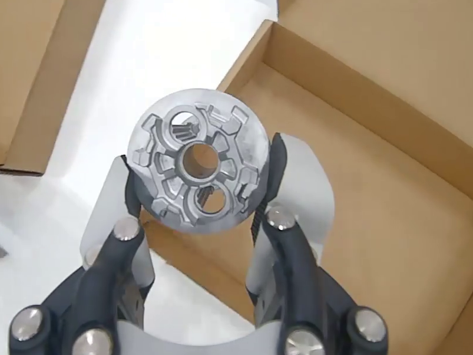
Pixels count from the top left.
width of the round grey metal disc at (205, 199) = 0.056 meters
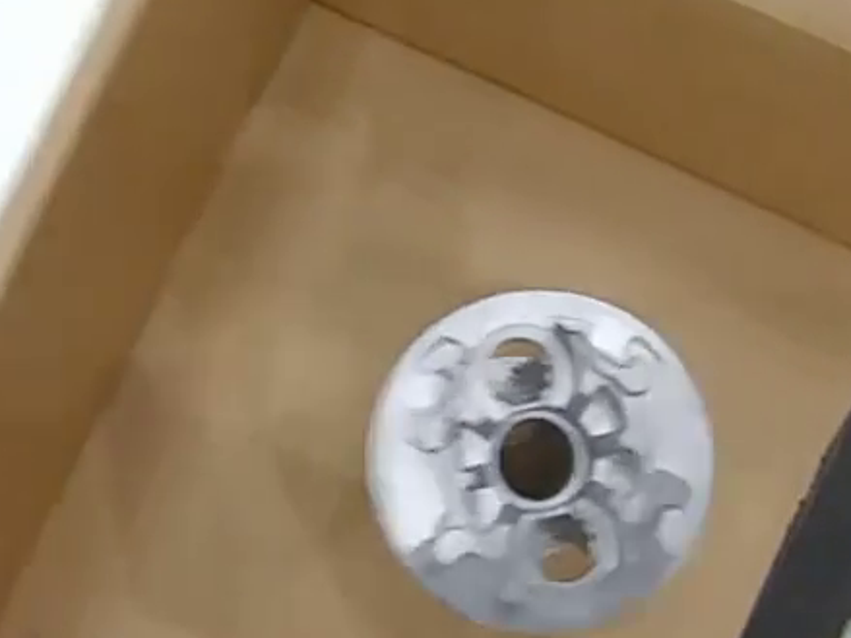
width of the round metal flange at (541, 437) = 0.061 meters
